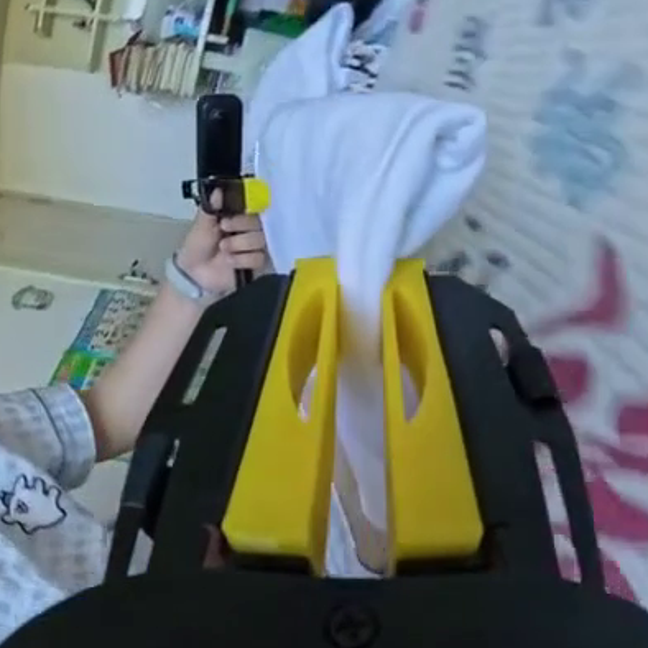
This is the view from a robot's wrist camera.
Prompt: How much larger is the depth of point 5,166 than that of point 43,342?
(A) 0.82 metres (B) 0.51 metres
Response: A

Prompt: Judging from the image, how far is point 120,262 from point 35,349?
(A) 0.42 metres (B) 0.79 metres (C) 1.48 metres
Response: B

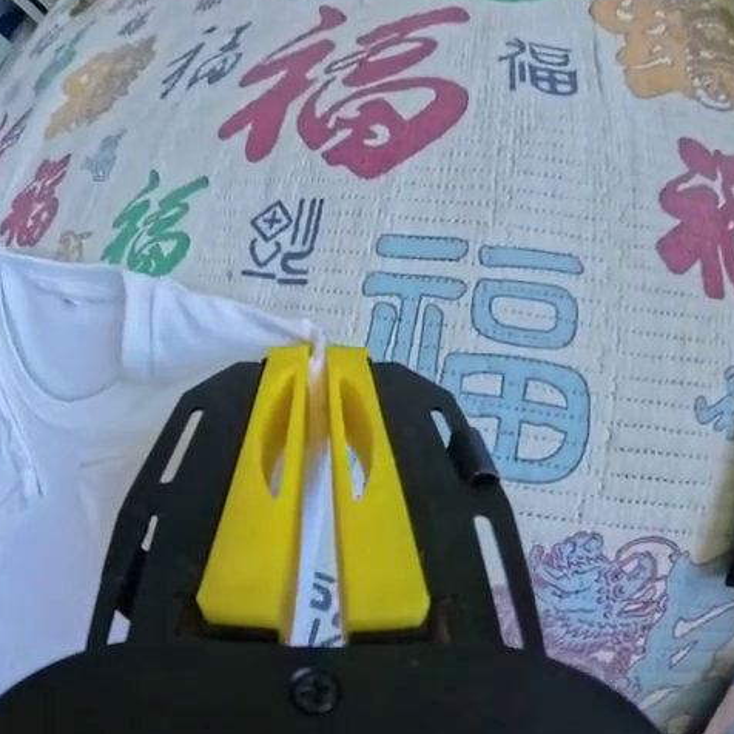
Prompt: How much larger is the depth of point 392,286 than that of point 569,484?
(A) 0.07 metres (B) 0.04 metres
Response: B

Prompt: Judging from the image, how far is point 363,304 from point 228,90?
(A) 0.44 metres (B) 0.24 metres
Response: B

